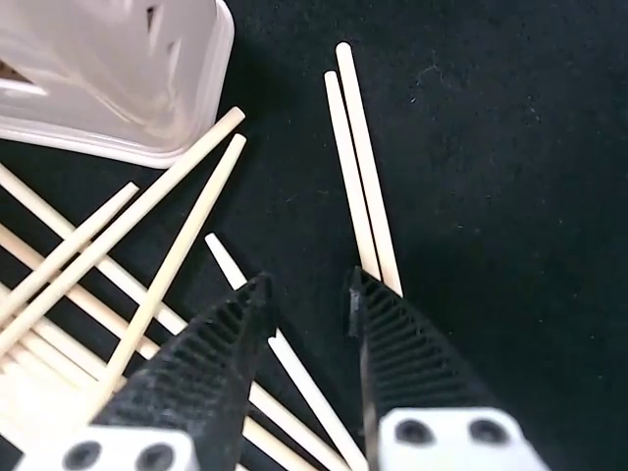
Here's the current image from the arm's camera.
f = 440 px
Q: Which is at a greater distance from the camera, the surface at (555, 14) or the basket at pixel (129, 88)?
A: the surface at (555, 14)
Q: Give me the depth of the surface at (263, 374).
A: 16.0 cm
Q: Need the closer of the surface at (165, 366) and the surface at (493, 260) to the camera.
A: the surface at (165, 366)
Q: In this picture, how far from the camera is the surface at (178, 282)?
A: 16.4 cm
